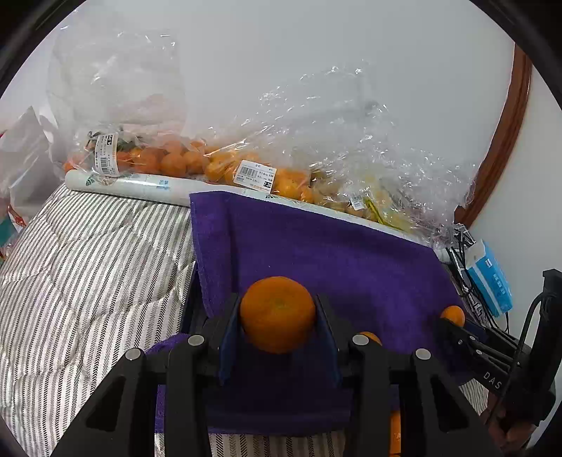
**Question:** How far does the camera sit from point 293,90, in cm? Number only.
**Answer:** 25.0

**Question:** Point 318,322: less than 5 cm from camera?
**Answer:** no

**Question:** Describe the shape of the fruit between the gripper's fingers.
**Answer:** The fruit is round, like a slightly flattened ball.

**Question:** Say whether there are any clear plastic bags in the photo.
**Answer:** Yes, there are clear plastic bags at the back.

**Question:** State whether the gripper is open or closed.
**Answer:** Closed around a fruit

